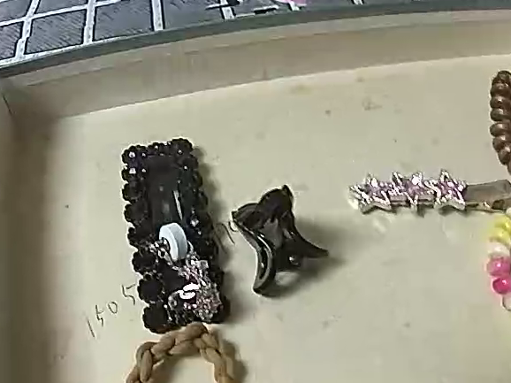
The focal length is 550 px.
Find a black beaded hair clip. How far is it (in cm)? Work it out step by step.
Pixel: (164, 197)
Edges: (130, 242), (211, 226)
Size in the image = √((211 - 130)² + (242 - 226)²) = 83 px
Actual size ≈ 2.7 cm
Distance from the camera = focal length · actual size / size in the image = 550 · 2.7 / 83 = 17.9 cm
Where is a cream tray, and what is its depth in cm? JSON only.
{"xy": [316, 102], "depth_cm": 22.9}
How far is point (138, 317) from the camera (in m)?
0.174
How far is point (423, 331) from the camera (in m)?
0.159
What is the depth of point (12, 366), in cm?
16.0
